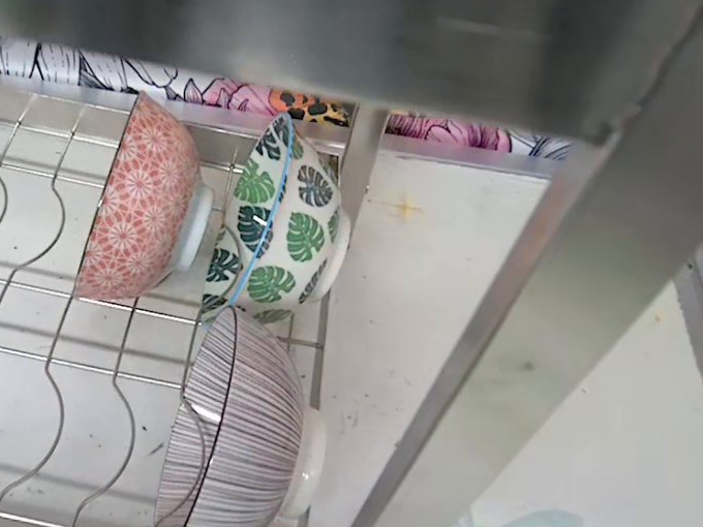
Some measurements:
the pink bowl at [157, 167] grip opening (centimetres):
5
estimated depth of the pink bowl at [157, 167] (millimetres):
356
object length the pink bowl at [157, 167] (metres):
0.10
